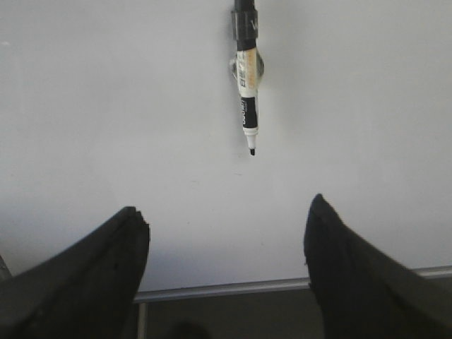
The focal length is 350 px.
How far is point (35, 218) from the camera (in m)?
0.390
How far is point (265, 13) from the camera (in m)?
0.293
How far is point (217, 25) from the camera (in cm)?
29.7
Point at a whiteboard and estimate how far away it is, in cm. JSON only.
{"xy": [120, 116], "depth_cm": 33.4}
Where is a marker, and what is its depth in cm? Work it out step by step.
Location: (248, 60)
Edge pixels: (237, 77), (260, 77)
Size in pixels = 260 - 237 = 23 px
Physical size: about 2.0 cm
Depth = focal length * physical size / size in pixels = 350 * 2.0 / 23 = 30.4 cm
